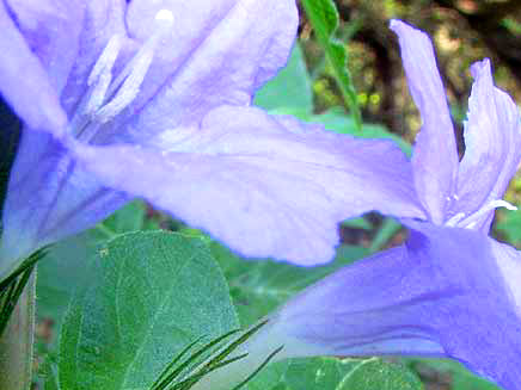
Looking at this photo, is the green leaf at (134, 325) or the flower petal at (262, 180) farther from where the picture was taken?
the green leaf

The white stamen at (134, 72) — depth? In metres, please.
0.138 m

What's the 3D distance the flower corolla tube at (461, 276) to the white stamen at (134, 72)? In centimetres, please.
3.8 cm

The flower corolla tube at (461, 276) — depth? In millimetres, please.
122 mm

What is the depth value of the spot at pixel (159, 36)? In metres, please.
0.140 m

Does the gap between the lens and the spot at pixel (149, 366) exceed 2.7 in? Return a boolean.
true

